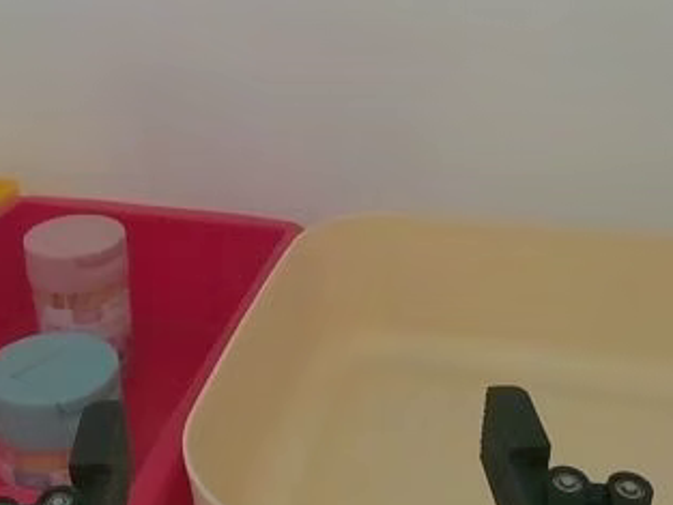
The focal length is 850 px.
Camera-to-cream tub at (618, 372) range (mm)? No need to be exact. roughly 451 millimeters
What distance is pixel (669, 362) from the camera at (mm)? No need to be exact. roughly 449 millimeters
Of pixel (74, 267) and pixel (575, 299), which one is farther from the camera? pixel (575, 299)
